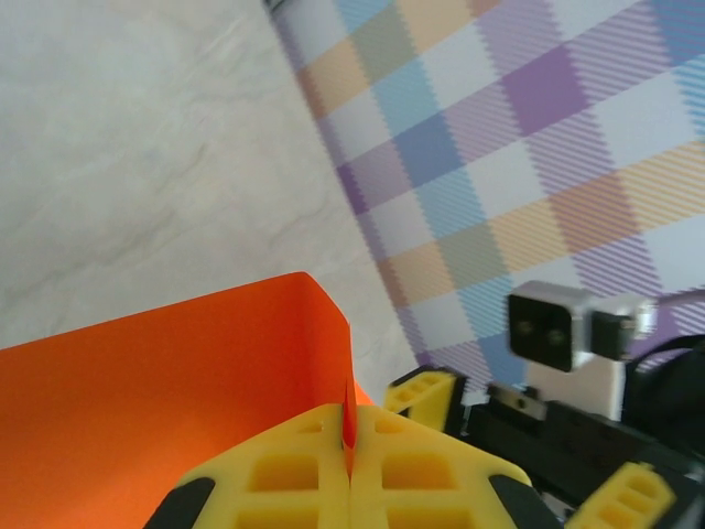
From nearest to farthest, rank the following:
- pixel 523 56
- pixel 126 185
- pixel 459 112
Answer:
pixel 126 185, pixel 523 56, pixel 459 112

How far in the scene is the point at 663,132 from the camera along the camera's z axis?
20.90 inches

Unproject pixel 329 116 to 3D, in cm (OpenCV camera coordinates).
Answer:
(-2.8, -25.5, 73.7)

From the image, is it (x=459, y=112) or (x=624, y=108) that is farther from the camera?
(x=459, y=112)

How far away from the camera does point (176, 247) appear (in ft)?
1.271

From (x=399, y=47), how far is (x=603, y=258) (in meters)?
0.427

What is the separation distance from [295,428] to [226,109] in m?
0.494

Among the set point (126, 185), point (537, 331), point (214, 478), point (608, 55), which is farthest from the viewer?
point (608, 55)

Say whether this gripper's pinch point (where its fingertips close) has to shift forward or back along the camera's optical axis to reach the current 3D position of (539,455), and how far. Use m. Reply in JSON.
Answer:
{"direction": "forward", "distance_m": 0.144}

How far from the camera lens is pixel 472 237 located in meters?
0.673

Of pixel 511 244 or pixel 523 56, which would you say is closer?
pixel 523 56

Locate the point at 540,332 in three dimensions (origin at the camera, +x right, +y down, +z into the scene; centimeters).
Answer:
(10.6, 3.6, 23.5)

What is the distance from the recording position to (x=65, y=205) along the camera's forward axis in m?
0.320

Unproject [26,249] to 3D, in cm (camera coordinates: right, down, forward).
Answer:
(-21.6, -1.1, 29.0)

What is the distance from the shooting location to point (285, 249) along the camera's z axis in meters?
0.508

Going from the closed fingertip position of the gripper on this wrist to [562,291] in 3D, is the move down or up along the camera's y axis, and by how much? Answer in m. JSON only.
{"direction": "up", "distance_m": 0.021}

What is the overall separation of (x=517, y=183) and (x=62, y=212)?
557mm

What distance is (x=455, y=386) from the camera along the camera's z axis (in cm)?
26.2

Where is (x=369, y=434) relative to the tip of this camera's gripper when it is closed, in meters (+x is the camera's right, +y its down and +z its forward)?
(0.003, -0.006, -0.018)

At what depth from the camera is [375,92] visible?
68.9cm

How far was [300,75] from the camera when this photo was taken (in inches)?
29.29

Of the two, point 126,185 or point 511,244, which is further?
point 511,244

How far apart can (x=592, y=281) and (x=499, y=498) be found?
0.643 m

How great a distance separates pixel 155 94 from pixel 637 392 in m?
0.475

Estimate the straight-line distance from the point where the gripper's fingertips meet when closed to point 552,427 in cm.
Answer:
18.7

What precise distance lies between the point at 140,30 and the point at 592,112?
549 millimetres

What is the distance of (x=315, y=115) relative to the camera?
749 millimetres
